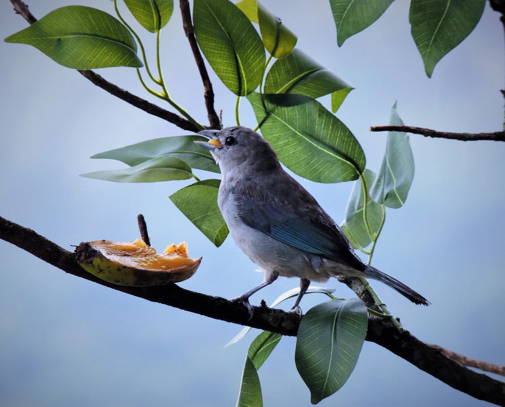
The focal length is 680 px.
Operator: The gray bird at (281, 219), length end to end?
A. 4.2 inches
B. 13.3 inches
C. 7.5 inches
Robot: C
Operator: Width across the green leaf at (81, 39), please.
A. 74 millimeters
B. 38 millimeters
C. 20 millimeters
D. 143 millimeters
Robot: B
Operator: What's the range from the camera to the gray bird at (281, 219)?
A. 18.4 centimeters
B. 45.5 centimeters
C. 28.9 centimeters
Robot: B
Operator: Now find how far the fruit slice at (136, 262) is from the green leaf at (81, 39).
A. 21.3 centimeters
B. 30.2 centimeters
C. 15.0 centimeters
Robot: C
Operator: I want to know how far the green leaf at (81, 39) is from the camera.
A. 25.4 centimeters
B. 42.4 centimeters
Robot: B
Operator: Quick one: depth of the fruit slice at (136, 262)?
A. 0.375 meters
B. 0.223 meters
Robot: A
